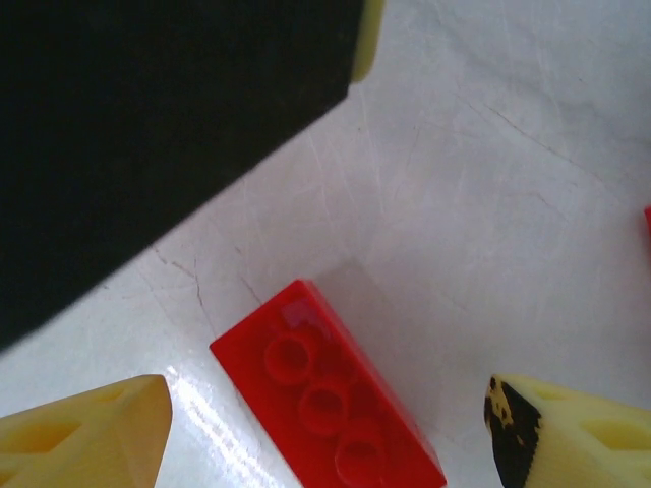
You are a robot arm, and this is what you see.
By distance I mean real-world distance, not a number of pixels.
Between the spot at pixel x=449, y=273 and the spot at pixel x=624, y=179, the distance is 0.06 m.
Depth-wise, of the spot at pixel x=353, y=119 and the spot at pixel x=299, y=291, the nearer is the spot at pixel x=299, y=291.
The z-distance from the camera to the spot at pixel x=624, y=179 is 0.12 m.
